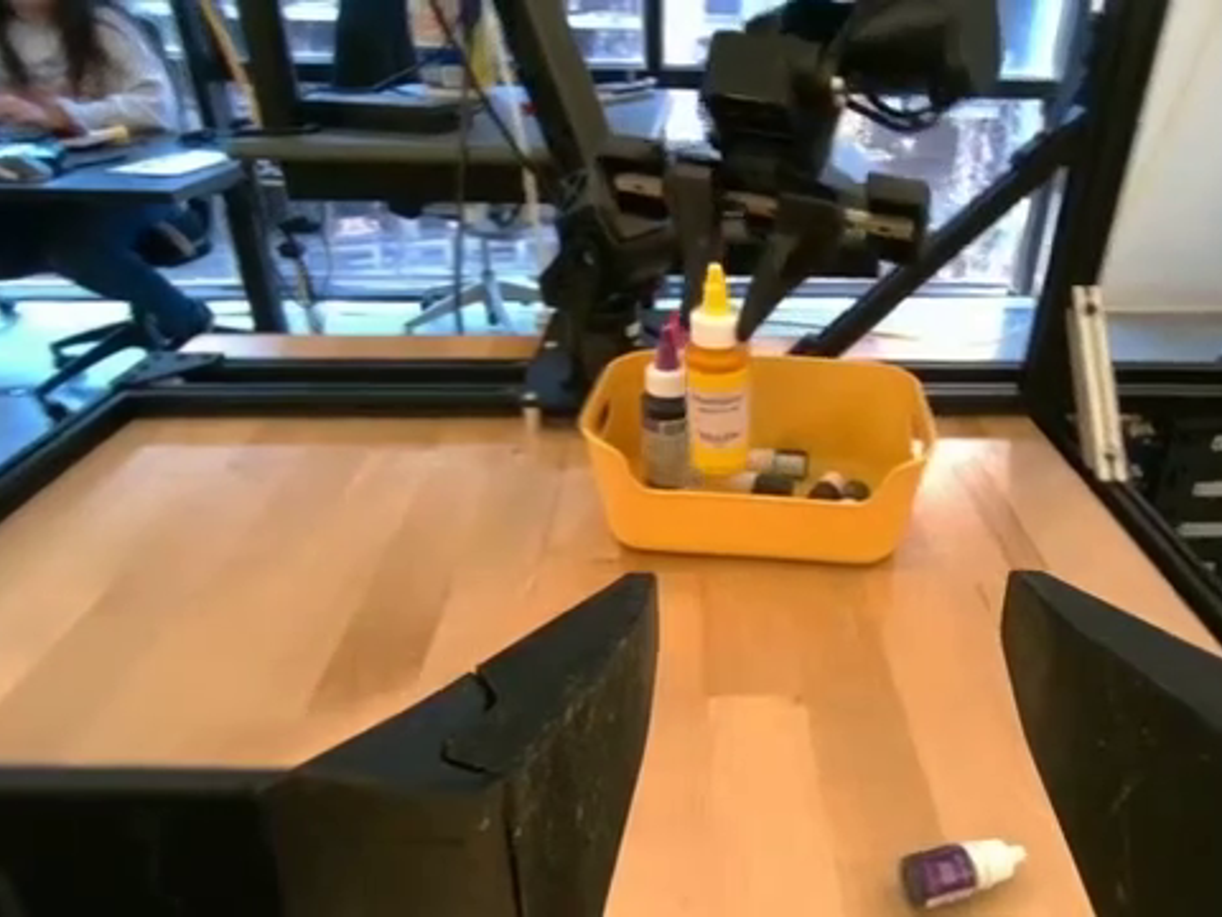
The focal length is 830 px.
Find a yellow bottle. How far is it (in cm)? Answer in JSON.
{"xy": [716, 355], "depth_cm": 43.7}
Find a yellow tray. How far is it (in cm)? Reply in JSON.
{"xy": [841, 408], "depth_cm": 57.1}
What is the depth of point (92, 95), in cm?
205.0
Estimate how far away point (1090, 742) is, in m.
0.082
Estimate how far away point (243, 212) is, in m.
1.895
